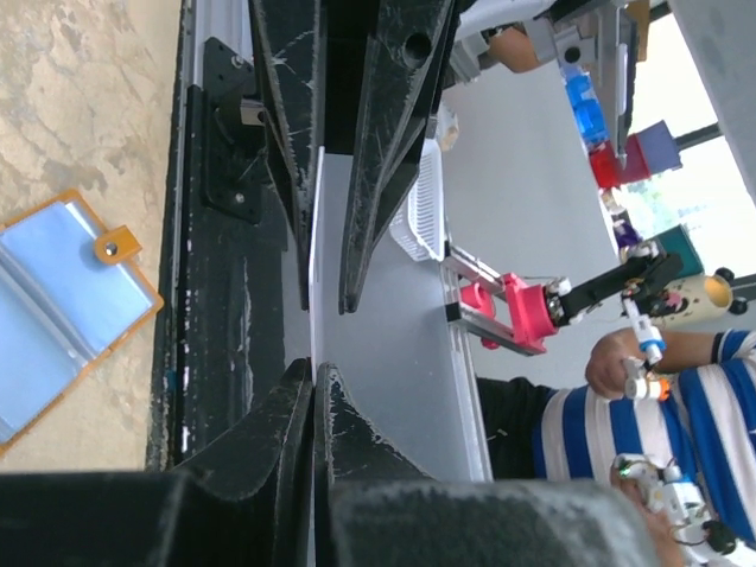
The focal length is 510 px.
From fingertips to the card holder at (4, 318), what's the distance? Round it.
=> 23 cm.
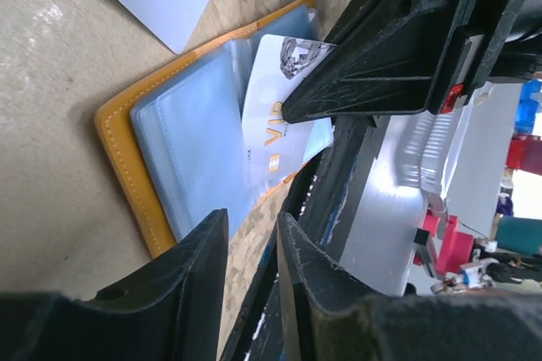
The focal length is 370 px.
From fingertips to the card holder at (114, 124), what's the distance? Round it.
=> 6 cm.
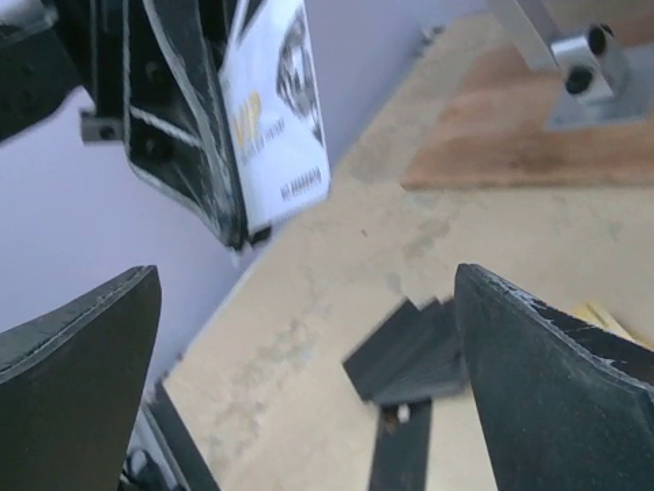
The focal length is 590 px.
From fingertips to the thin silvery-white card at (265, 68), what's the distance? Round it.
=> 6 cm.
